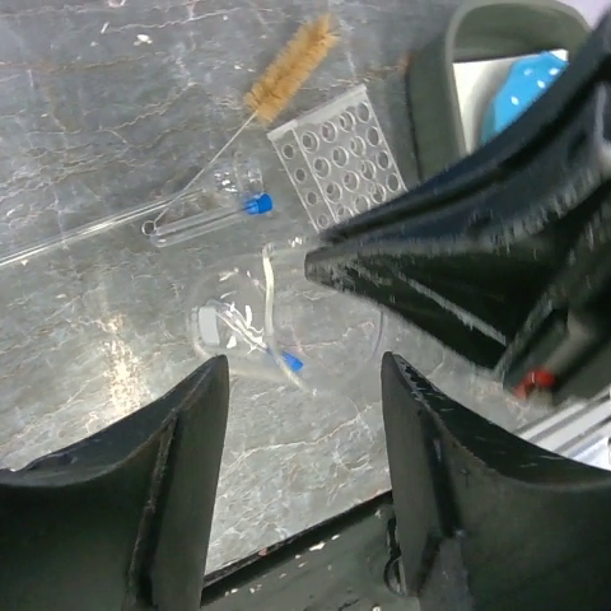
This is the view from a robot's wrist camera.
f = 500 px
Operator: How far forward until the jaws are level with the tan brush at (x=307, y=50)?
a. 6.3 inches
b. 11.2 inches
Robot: b.
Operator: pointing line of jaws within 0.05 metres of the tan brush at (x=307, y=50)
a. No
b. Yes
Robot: b.
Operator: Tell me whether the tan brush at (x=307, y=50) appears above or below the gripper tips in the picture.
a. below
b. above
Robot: b.
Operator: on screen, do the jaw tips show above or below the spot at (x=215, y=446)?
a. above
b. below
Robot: a.
